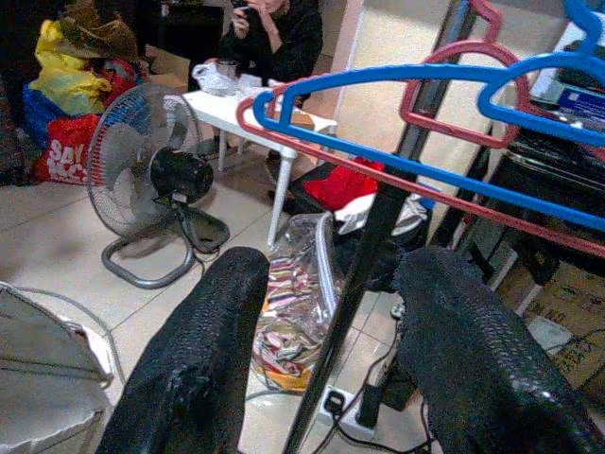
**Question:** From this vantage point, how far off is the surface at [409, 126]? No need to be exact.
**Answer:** 0.31 meters.

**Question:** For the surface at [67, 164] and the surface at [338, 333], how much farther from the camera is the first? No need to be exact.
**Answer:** 0.96 meters.

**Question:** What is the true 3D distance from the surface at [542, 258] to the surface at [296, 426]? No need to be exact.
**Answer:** 0.73 meters.

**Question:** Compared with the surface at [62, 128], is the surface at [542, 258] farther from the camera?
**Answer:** No.

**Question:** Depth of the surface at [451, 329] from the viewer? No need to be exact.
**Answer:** 0.07 meters.

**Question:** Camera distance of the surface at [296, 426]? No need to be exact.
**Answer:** 0.59 meters.

